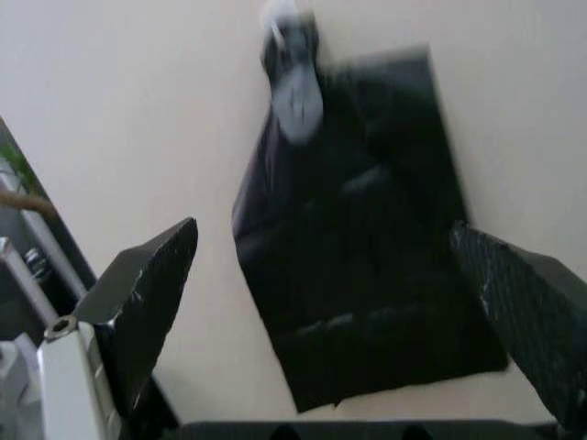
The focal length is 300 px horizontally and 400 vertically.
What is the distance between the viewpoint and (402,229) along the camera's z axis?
1.141 feet

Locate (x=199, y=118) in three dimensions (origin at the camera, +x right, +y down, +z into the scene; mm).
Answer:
(-141, -119, 464)

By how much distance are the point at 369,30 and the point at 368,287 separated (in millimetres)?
236

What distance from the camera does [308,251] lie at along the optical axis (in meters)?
0.41

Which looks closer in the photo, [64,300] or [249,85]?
[249,85]

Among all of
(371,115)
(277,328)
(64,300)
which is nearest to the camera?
(371,115)

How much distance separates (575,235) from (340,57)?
312mm

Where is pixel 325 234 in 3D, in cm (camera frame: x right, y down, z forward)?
(4.5, 1.3, 38.9)

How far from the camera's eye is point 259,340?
563 mm

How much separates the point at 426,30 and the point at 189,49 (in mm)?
317

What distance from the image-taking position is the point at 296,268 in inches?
16.41

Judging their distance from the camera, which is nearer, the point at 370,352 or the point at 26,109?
the point at 370,352

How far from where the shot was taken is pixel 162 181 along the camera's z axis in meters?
0.53

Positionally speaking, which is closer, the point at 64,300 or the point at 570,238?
the point at 570,238

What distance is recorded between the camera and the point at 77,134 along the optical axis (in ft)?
1.84

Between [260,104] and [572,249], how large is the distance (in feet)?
1.33

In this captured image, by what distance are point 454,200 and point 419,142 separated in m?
0.06

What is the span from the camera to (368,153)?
34.2 cm

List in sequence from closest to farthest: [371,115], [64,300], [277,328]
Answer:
[371,115]
[277,328]
[64,300]

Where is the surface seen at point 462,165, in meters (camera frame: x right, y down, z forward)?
(0.208, -0.050, 0.356)

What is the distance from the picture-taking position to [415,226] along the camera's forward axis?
0.34 m

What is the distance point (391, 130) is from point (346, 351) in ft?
0.80

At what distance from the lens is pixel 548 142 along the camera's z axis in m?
0.32
